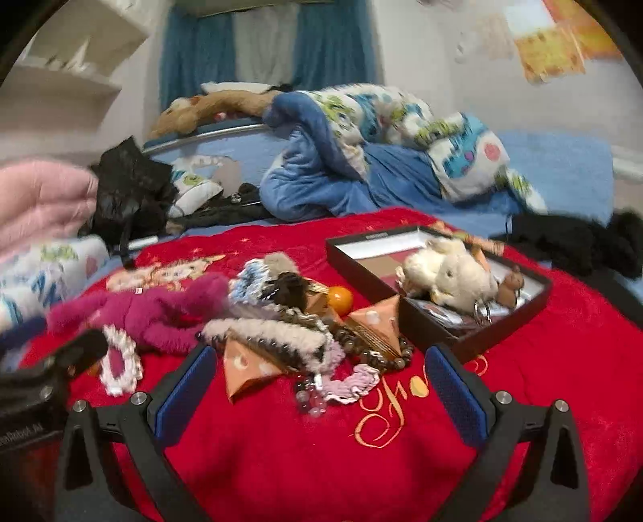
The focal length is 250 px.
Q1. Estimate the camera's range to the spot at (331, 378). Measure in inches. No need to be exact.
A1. 7 in

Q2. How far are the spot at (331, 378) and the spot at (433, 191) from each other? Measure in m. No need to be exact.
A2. 0.91 m

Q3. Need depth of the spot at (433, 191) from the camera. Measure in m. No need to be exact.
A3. 0.87 m

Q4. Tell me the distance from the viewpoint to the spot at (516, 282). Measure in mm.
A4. 216 mm

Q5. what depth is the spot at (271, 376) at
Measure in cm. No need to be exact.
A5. 18 cm

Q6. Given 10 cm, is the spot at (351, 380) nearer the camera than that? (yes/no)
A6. No

